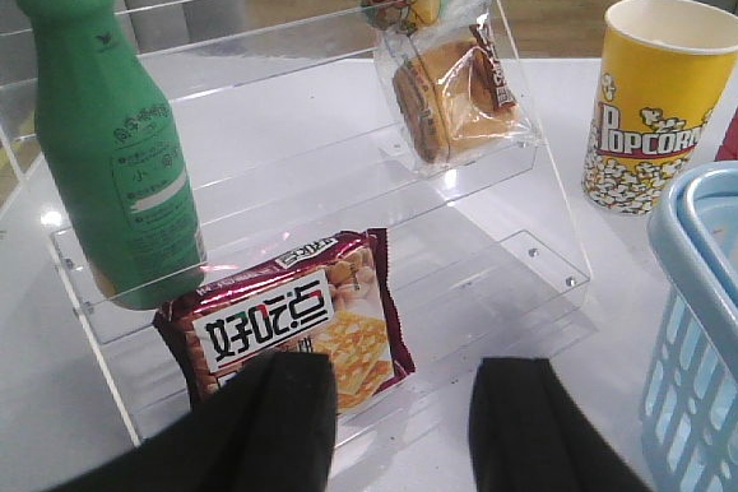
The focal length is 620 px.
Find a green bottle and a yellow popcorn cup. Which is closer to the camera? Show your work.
Green bottle: pixel (103, 119), depth: about 29.9 cm
Yellow popcorn cup: pixel (672, 49), depth: about 49.9 cm
Comparison: 29.9 < 49.9
Closer: green bottle
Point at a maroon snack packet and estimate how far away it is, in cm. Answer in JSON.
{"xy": [321, 300], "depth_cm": 37.9}
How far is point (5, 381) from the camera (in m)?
0.457
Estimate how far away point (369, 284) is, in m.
0.398
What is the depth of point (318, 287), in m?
0.375
